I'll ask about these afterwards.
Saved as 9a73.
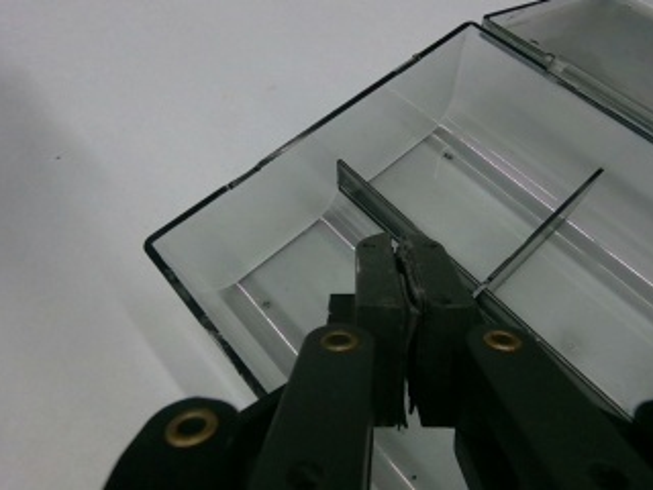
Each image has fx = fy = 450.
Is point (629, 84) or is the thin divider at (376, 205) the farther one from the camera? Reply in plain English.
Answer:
Of the pair point (629, 84) and the thin divider at (376, 205), the one farther out is point (629, 84).
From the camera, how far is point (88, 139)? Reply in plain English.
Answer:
The distance from the camera to point (88, 139) comes out to 19 cm.
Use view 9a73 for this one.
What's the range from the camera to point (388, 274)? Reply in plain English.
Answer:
Point (388, 274) sits 9 cm from the camera.
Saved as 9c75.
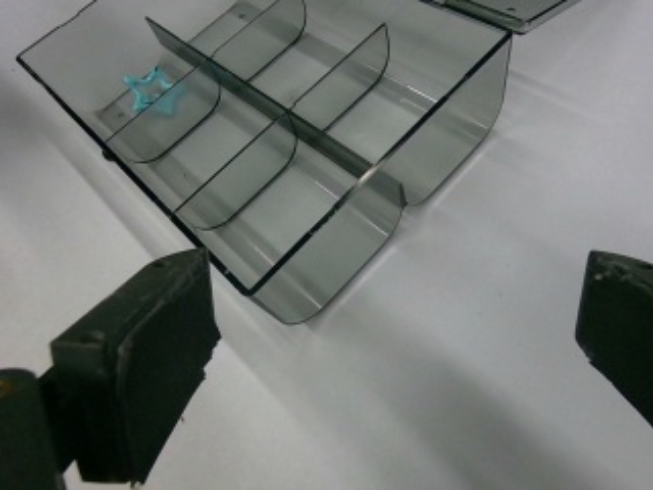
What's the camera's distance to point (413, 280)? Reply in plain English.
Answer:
The range from the camera to point (413, 280) is 16 cm.
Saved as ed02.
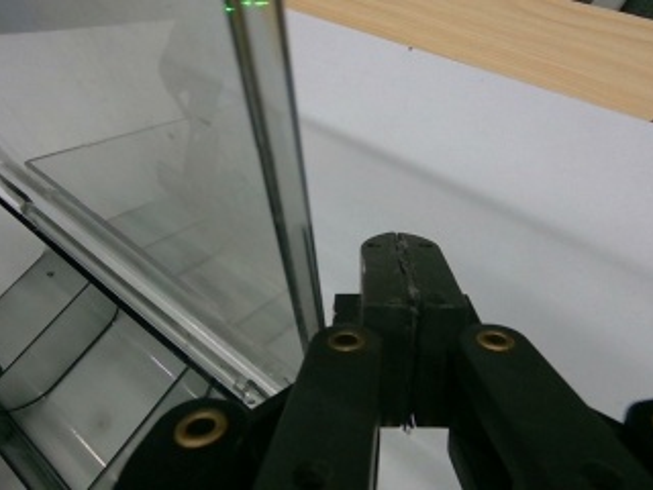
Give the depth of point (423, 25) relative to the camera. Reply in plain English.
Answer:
From the viewpoint of this photo, point (423, 25) is 28 cm away.
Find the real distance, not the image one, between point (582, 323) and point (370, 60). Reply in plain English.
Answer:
Measured in 3D, the distance from point (582, 323) to point (370, 60) is 17 cm.
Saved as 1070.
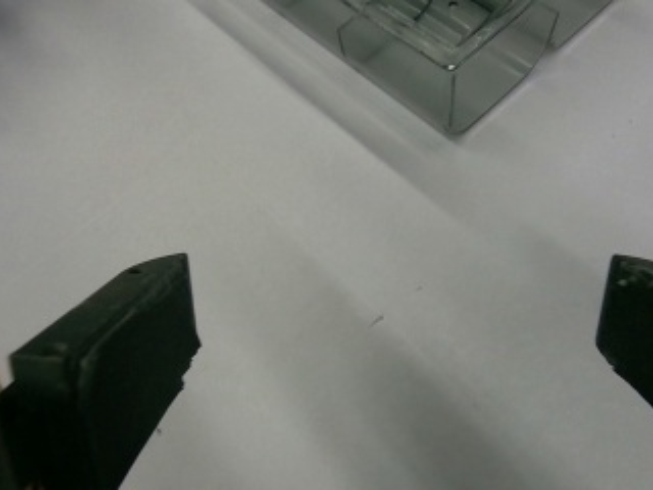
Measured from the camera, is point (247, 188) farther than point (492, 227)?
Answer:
yes
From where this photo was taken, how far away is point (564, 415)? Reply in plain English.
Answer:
The camera depth at point (564, 415) is 13 cm.
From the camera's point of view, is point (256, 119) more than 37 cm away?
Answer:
no
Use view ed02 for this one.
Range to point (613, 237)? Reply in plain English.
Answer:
The depth of point (613, 237) is 17 cm.
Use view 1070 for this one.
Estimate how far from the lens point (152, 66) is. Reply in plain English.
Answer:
The range from the camera to point (152, 66) is 23 cm.
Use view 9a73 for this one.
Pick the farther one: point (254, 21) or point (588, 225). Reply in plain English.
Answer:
As for point (254, 21) and point (588, 225), the farther away is point (254, 21).
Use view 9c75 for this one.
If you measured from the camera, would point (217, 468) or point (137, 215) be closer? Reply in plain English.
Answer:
In the comparison between point (217, 468) and point (137, 215), the closer to the camera is point (217, 468).
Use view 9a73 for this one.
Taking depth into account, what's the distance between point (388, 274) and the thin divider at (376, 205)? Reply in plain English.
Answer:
Measured point to point, point (388, 274) and the thin divider at (376, 205) are 6 cm apart.
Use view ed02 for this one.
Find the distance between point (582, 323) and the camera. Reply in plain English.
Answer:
The range from the camera to point (582, 323) is 16 cm.
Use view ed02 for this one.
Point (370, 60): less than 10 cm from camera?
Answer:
no
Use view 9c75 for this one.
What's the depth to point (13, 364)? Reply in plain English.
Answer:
The z-distance from the camera to point (13, 364) is 19 cm.
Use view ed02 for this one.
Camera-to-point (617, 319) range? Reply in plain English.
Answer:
From the lens, point (617, 319) is about 15 cm away.
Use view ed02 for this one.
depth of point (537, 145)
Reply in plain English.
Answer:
Looking through the camera, point (537, 145) is about 20 cm away.
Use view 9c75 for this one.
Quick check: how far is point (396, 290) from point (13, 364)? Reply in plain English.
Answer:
Measured point to point, point (396, 290) and point (13, 364) are 16 cm apart.
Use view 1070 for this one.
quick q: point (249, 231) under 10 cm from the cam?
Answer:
no
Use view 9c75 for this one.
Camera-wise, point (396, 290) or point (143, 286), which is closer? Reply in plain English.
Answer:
From the camera's viewpoint, the closer of point (396, 290) and point (143, 286) is point (143, 286).
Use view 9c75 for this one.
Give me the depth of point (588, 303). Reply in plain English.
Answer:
From the lens, point (588, 303) is about 8 cm away.
